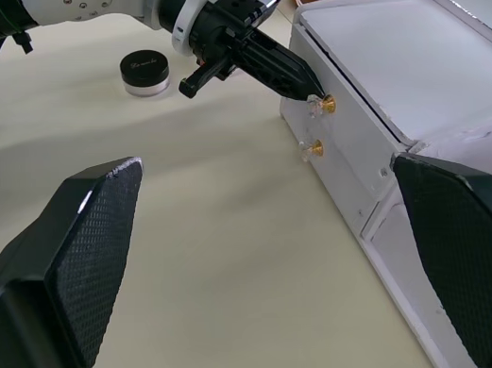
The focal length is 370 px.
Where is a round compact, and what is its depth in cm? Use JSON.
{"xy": [144, 71], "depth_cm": 39.9}
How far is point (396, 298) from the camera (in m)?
0.25
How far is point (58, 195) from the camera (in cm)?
7.2
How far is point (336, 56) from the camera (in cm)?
26.6
